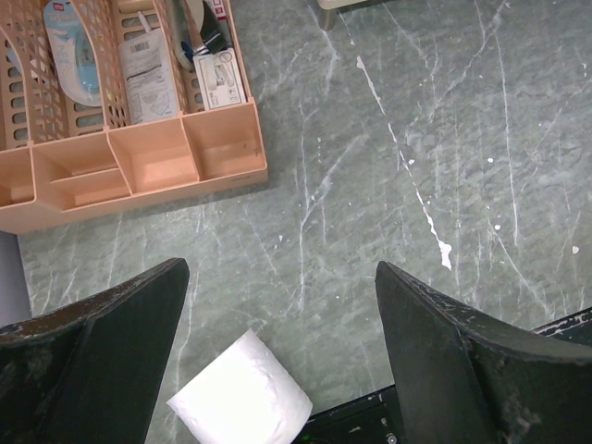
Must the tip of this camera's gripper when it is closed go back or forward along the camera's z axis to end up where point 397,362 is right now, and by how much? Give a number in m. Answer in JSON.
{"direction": "back", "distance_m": 0.028}

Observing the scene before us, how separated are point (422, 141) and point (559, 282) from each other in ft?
0.839

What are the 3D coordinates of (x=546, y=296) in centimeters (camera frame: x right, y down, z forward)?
(32.2, 9.2, 45.9)

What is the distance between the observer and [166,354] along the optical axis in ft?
0.425

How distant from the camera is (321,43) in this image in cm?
52.8

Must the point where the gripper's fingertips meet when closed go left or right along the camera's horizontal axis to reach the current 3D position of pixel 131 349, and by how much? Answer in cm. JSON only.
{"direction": "left", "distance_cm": 4.7}

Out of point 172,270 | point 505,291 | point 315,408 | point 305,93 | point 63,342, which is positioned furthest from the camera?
point 305,93

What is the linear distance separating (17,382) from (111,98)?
1.459ft

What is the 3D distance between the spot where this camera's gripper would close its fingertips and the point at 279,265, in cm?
30.7

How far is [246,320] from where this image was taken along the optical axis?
438mm

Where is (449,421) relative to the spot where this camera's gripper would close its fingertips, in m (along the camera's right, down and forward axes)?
(0.034, 0.026, -0.068)

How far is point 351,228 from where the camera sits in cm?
46.8

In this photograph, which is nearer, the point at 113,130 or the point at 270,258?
the point at 113,130

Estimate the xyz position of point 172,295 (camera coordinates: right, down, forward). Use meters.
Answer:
(-0.046, 0.026, 0.134)

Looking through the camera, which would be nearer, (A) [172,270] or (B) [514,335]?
(B) [514,335]

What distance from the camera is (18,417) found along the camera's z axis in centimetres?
6.3

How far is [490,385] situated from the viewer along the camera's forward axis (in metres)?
0.064

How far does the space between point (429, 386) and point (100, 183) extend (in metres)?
0.442

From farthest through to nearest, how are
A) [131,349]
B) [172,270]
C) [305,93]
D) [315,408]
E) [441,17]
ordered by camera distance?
[441,17]
[305,93]
[315,408]
[172,270]
[131,349]

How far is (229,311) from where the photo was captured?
17.30 inches

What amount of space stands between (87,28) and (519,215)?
0.579m

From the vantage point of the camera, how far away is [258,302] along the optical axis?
1.453 feet

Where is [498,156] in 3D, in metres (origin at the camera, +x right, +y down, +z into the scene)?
(0.283, -0.094, 0.500)

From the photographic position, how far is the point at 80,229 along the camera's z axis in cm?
45.2

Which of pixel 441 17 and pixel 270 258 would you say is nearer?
pixel 270 258

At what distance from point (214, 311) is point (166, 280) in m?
0.327

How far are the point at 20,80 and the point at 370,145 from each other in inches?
18.91
